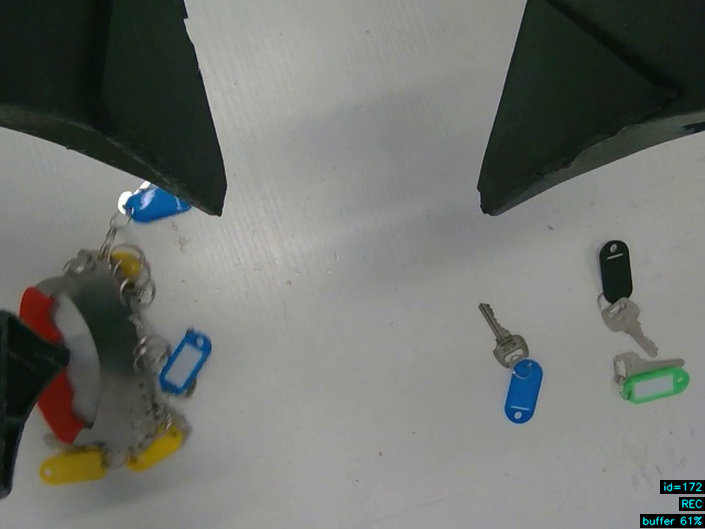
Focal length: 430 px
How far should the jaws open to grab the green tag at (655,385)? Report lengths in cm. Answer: about 2.2 centimetres
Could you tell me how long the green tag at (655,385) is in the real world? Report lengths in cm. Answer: about 5.2 centimetres
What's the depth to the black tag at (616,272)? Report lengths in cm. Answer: about 30.8 centimetres
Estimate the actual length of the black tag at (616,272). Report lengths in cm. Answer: about 4.4 centimetres
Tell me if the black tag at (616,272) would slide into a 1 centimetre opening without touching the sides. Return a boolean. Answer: false
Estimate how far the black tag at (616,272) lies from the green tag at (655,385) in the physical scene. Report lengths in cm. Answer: about 9.1 centimetres
